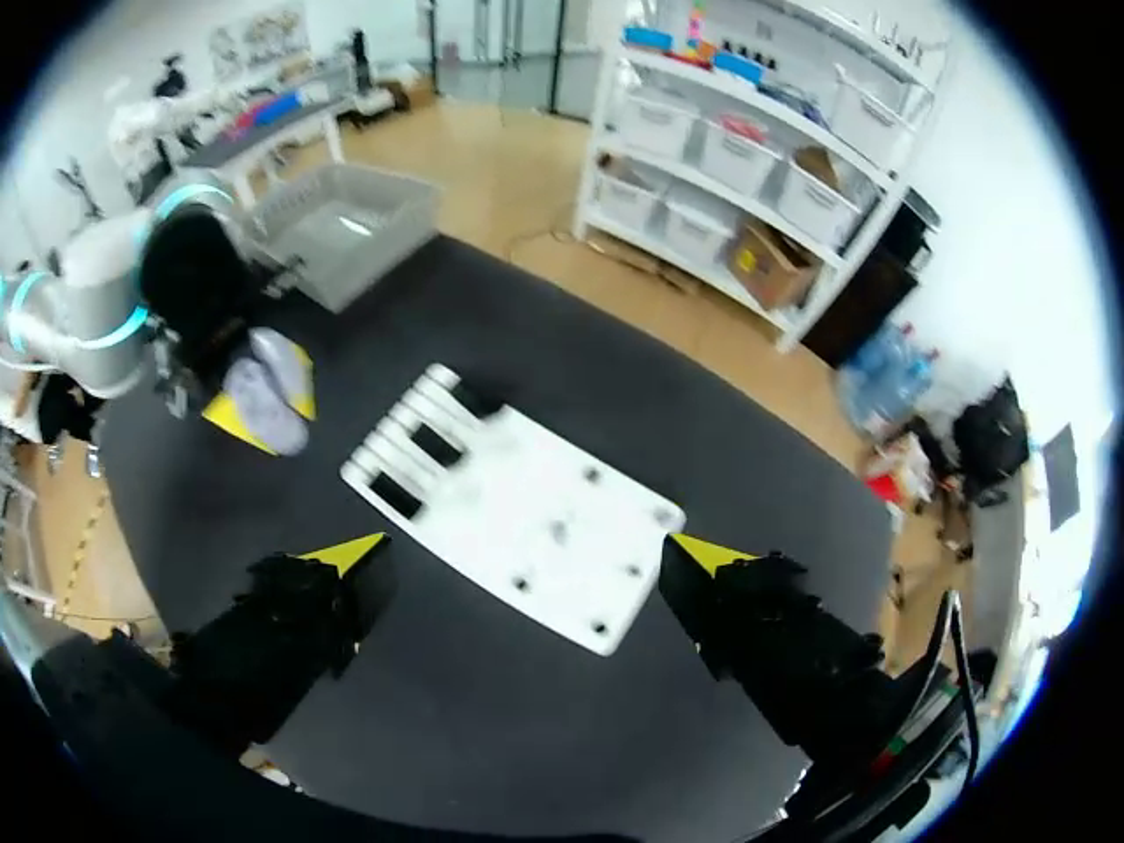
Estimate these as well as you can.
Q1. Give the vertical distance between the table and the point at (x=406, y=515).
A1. 0.023m.

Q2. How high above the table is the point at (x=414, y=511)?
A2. 0.023m.

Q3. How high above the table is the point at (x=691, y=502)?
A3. 0.000m.

